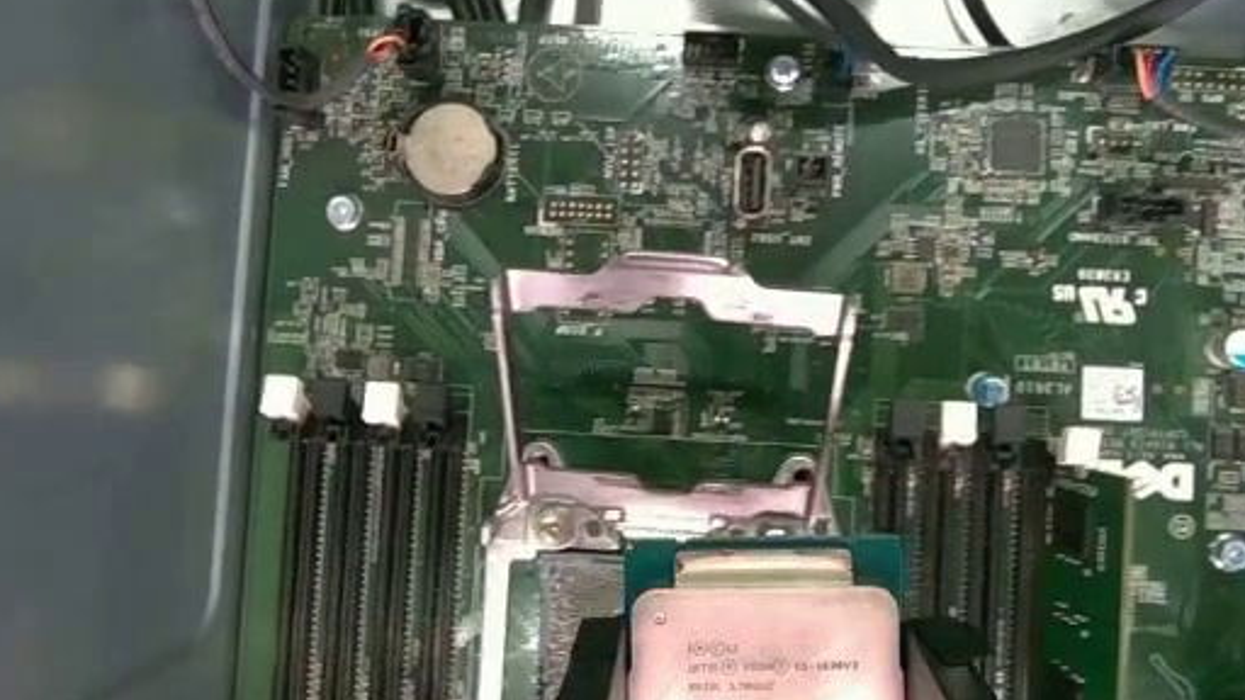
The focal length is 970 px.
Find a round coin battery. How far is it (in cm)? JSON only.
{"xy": [446, 149], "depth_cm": 20.6}
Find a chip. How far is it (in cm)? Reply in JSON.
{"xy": [774, 691], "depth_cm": 14.9}
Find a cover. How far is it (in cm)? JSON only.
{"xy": [665, 285], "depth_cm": 20.8}
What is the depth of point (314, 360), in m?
0.21
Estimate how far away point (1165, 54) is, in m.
0.19
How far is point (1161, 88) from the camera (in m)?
0.19
